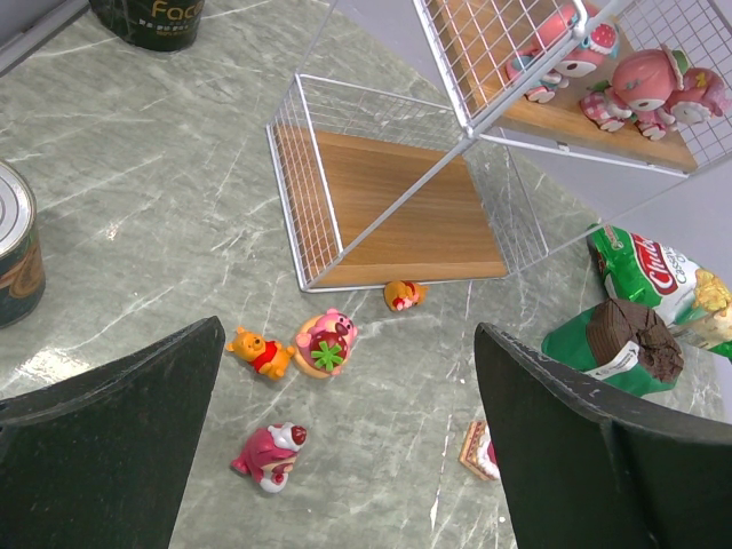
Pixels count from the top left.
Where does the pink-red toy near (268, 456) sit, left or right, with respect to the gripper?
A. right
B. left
B
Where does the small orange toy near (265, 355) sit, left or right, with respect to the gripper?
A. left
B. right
A
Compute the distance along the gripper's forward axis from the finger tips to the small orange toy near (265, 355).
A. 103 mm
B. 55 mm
A
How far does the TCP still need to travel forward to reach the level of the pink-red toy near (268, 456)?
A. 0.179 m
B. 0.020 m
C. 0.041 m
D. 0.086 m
B
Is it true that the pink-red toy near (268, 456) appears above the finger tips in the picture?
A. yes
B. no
B
